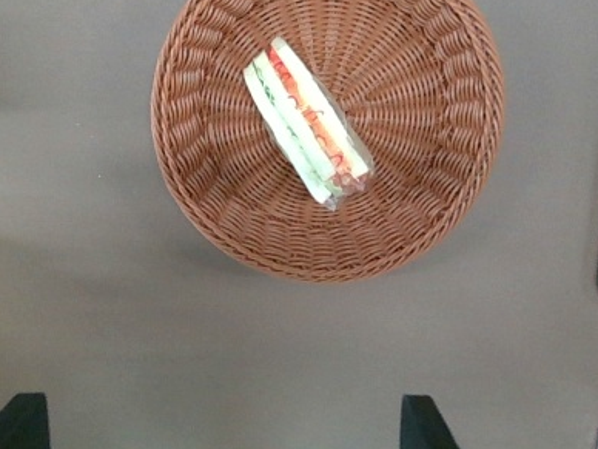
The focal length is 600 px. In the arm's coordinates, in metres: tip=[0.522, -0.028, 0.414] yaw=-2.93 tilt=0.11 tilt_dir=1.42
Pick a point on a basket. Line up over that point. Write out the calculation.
Basket: at (378, 19)
Where the gripper would land: (273, 154)
Gap right in the picture: about 0.092 m
Gap up in the picture: about 0.117 m
Picture right, in the arm's axes = (cos(yaw), sin(yaw)) = (cos(-2.93), sin(-2.93)) = (-0.978, -0.210)
Picture up, in the arm's axes = (-sin(yaw), cos(yaw)) = (0.210, -0.978)
Move = gap right * picture right + gap up * picture up = 0.092 * (-0.978, -0.210) + 0.117 * (0.210, -0.978) = (-0.065, -0.134) m
New position = tip + move = (0.522, -0.028) + (-0.065, -0.134) = (0.457, -0.162) m
Distance to move = sqrt((-0.065)^2 + (-0.134)^2) = 0.149 m
Already lined up (within 0.02 m)? 0.149 >= 0.02, so no
